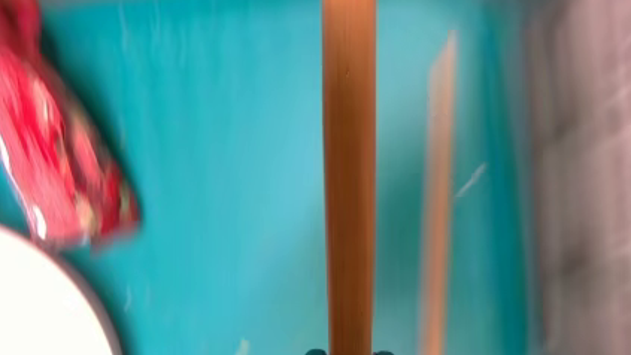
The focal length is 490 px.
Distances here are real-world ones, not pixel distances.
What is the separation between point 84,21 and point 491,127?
0.732 ft

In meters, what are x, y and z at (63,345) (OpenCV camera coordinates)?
(-0.143, 0.096, 0.279)

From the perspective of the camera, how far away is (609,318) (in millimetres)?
226

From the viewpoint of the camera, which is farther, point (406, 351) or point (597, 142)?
point (406, 351)

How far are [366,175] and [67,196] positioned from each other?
0.692 feet

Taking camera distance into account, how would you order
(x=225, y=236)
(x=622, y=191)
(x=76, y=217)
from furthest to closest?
(x=225, y=236) → (x=76, y=217) → (x=622, y=191)

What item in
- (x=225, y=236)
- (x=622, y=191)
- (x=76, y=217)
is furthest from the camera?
(x=225, y=236)

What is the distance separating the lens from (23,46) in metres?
0.248

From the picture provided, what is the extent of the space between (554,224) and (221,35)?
19.5 cm

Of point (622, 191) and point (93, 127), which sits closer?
point (622, 191)

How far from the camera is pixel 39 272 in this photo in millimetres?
268

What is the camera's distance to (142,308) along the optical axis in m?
0.279

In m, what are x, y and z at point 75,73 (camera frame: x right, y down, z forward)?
(-0.132, -0.057, 0.279)

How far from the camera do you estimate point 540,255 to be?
22.9 centimetres

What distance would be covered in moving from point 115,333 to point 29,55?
0.156 metres

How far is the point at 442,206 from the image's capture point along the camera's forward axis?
0.805ft

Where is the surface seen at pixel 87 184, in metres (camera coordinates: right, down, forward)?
(-0.113, 0.004, 0.248)

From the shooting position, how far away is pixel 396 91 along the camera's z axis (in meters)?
0.247

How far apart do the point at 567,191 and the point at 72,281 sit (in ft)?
0.863

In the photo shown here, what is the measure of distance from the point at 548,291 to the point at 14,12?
301 millimetres

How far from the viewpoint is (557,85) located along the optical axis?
0.737ft

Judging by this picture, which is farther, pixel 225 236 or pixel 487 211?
pixel 225 236

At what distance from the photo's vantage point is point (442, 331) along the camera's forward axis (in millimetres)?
249
